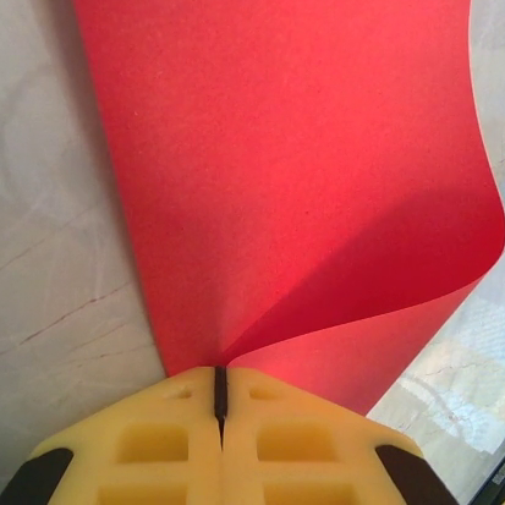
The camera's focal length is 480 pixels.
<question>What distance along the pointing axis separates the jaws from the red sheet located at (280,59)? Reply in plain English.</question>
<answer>The approach depth from the fingertips to the red sheet located at (280,59) is about 0.015 metres.</answer>
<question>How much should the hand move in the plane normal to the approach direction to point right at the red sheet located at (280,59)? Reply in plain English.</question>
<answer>In gripper coordinates, pointing the fingers straight at the red sheet located at (280,59) calls for a shift of 0.010 metres right and 0.060 metres up.</answer>
